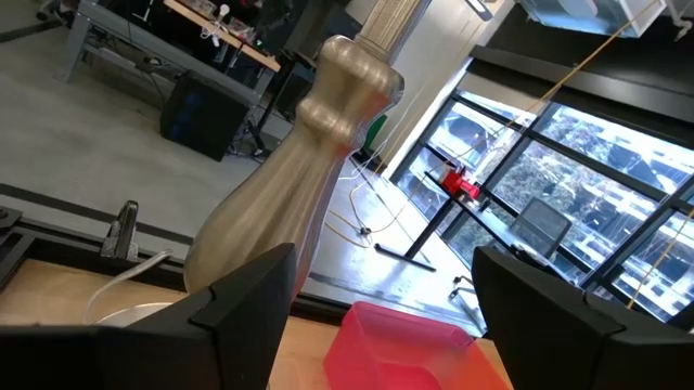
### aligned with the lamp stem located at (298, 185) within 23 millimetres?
No.

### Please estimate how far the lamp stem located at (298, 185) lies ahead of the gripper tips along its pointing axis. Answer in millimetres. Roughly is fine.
About 56 millimetres.

